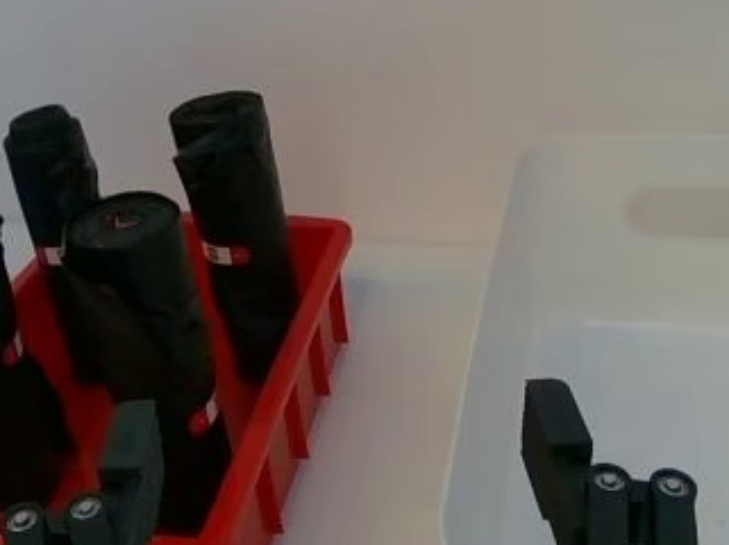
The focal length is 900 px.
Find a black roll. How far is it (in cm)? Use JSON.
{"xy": [221, 128], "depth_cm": 42.5}
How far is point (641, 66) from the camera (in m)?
0.527
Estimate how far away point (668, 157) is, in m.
0.464
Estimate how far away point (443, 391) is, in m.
0.479
